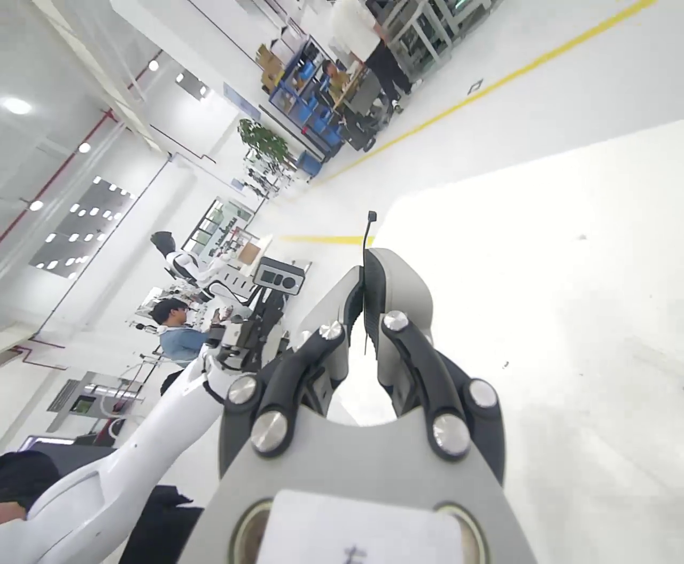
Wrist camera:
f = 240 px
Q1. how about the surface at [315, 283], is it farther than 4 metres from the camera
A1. no

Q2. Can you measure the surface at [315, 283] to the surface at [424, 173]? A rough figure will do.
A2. 1.6 metres

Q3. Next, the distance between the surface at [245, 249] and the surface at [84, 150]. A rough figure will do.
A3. 5.2 metres

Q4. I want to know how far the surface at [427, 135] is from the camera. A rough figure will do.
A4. 2.5 metres

